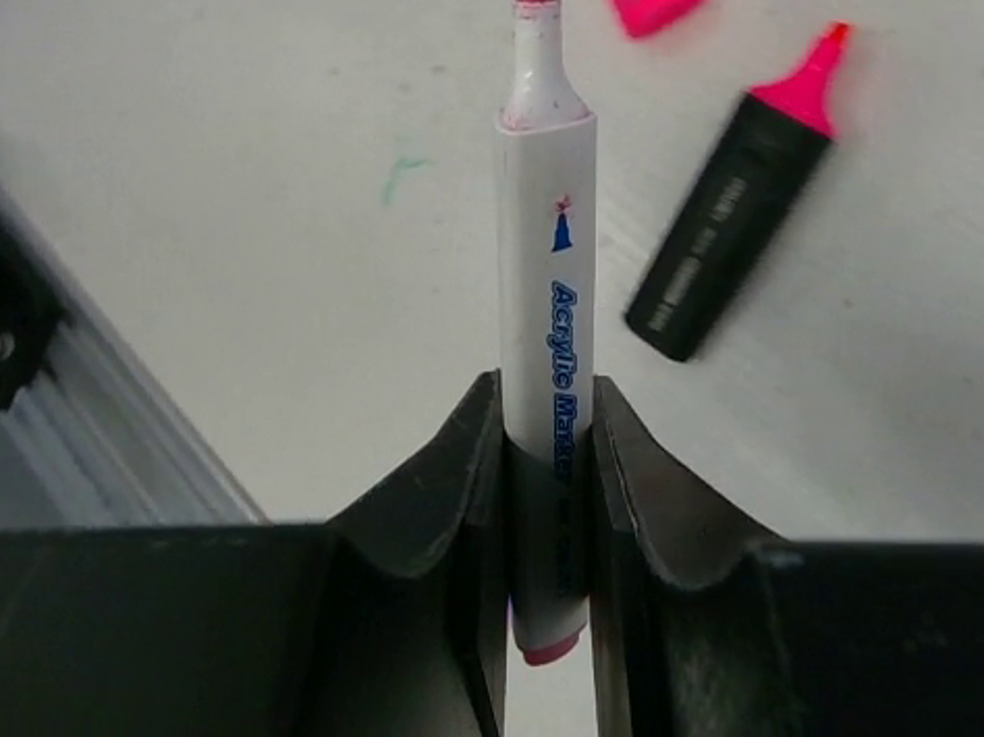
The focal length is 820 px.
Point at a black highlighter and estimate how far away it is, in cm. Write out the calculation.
Location: (731, 233)
Edge pixels: (652, 345), (844, 25)
Size in pixels = √((844 - 652)² + (345 - 25)²) = 373 px
Actual size ≈ 9.8 cm
Distance from the camera = focal length · actual size / size in pixels = 820 · 9.8 / 373 = 21.5 cm
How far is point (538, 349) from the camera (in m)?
0.105
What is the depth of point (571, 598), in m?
0.120
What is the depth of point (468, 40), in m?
0.276
